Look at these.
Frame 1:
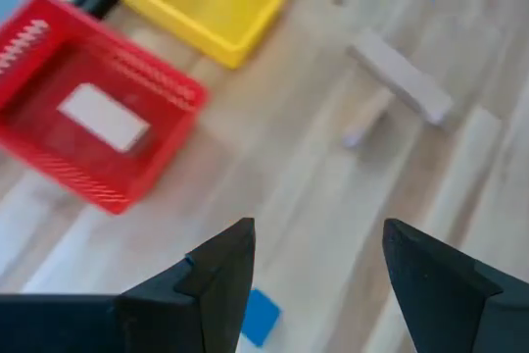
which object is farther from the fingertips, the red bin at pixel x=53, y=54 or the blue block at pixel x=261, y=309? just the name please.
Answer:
the red bin
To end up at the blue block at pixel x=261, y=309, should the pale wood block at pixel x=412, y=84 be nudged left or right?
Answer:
left
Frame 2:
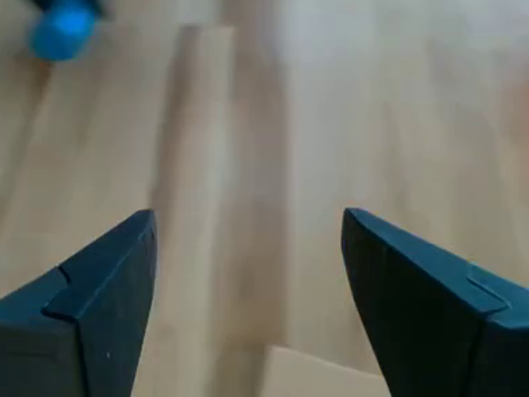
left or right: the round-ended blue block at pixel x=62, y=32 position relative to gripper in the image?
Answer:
left
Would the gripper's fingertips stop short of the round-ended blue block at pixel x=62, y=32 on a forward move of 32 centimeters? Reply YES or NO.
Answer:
NO
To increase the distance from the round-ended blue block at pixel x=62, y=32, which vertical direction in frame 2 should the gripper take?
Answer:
down
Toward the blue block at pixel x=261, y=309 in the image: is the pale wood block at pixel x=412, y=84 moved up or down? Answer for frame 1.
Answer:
down
